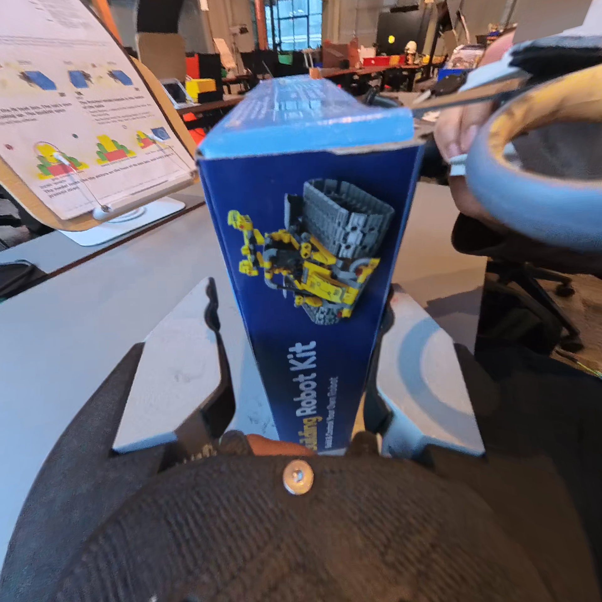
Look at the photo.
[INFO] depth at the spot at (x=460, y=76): 0.696 meters.
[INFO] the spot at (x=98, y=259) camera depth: 0.436 meters.
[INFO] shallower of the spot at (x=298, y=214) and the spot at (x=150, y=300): The spot at (x=298, y=214).
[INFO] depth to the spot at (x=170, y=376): 0.075 meters.
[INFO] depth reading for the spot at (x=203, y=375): 0.075 meters.
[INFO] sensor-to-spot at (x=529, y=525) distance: 0.047 meters.
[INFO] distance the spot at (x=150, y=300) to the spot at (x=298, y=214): 0.356 meters.
